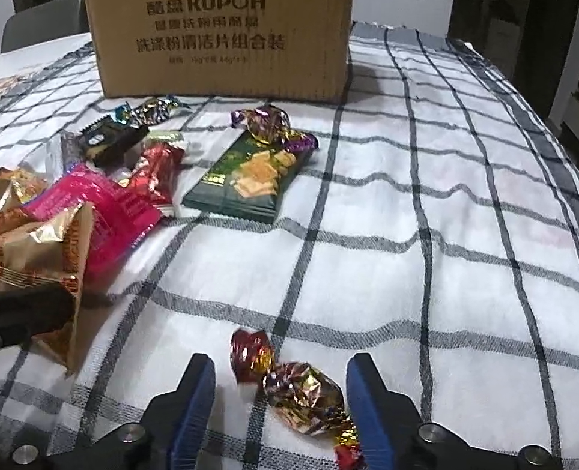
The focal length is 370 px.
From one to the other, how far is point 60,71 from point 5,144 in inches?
9.76

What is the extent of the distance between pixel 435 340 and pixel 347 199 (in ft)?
0.310

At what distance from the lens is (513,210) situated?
205mm

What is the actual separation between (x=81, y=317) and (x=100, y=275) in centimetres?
2.5

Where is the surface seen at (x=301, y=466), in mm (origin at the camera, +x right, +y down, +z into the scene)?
(4, 74, 103)

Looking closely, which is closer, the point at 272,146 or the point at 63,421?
the point at 63,421

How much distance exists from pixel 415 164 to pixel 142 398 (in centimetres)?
21.1

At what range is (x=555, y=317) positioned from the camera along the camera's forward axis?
0.146m

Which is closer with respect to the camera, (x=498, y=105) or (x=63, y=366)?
(x=63, y=366)

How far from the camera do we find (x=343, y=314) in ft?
0.486

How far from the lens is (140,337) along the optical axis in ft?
0.446

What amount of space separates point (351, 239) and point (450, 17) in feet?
4.662

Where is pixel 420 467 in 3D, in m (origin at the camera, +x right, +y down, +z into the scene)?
(0.029, 0.049, 0.065)

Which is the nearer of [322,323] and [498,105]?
[322,323]

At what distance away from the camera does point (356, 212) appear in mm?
196

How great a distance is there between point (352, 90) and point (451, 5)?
4.015 ft

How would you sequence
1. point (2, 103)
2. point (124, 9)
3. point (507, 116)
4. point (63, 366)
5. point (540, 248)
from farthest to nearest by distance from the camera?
point (2, 103)
point (507, 116)
point (124, 9)
point (540, 248)
point (63, 366)

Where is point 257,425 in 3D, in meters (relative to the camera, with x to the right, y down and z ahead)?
(-0.011, 0.064, 0.113)

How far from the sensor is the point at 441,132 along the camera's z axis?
10.84 inches

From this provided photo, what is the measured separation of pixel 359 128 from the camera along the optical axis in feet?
0.887

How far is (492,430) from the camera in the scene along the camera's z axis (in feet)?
0.356

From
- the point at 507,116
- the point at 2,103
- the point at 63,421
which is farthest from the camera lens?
the point at 2,103

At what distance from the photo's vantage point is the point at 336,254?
173 mm
